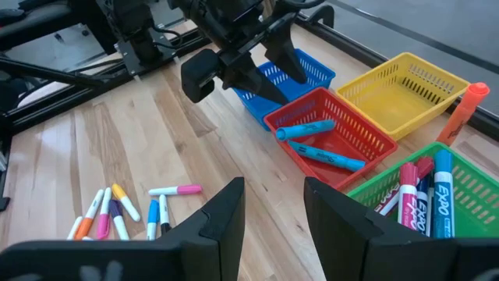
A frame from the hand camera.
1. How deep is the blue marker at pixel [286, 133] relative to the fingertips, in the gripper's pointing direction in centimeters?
Approximately 24.6cm.
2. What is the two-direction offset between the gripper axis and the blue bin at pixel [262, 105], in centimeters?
1.1cm to the right / 4.9cm down.
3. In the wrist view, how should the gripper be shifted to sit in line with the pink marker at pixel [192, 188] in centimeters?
9.9cm to the left / 14.7cm down.
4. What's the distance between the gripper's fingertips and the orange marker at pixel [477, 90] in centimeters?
Approximately 29.2cm.
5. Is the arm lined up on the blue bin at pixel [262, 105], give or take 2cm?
No.
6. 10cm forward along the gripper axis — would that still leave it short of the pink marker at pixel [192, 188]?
Yes.
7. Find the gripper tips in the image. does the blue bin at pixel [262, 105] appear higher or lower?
Higher.
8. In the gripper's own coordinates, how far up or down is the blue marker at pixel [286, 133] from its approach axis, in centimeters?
6.0cm down.
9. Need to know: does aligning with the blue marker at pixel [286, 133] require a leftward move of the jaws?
No.
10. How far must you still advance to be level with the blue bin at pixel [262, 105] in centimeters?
Approximately 37.7cm.
